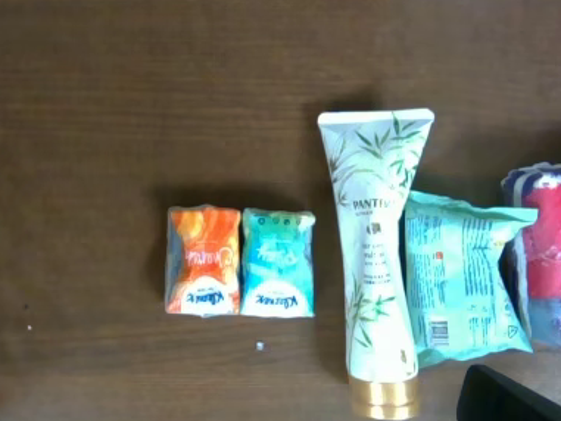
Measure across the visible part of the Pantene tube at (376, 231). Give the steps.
Physical size ≈ 20.7 cm
Endpoints: (376, 112), (376, 417)
Apparent size = 417 - 112 = 305 px
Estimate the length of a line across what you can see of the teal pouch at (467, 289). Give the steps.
Physical size ≈ 11.0 cm
Endpoints: (464, 360), (471, 207)
Apparent size = sqrt((471 - 464)^2 + (360 - 207)^2) = 153 px
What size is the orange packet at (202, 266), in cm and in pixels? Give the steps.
Physical size ≈ 7.5 cm
Endpoints: (202, 315), (204, 206)
Apparent size = sqrt((204 - 202)^2 + (315 - 206)^2) = 109 px
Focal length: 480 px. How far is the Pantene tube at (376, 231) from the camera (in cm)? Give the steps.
Distance from the camera = focal length * physical size / apparent size = 480 * 20.7 / 305 = 32.6 cm
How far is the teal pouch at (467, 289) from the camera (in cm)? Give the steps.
Distance from the camera = focal length * physical size / apparent size = 480 * 11.0 / 153 = 34.5 cm
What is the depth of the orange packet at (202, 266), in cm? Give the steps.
Distance from the camera = focal length * physical size / apparent size = 480 * 7.5 / 109 = 33.0 cm
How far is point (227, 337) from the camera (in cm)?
36.1
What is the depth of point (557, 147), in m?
0.364
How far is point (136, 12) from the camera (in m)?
0.348
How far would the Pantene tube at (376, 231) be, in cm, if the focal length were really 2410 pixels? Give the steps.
Distance from the camera = focal length * physical size / apparent size = 2410 * 20.7 / 305 = 163.6 cm
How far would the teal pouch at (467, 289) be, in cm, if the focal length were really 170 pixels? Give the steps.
Distance from the camera = focal length * physical size / apparent size = 170 * 11.0 / 153 = 12.2 cm
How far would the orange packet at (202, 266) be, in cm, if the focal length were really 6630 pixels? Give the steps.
Distance from the camera = focal length * physical size / apparent size = 6630 * 7.5 / 109 = 456.2 cm
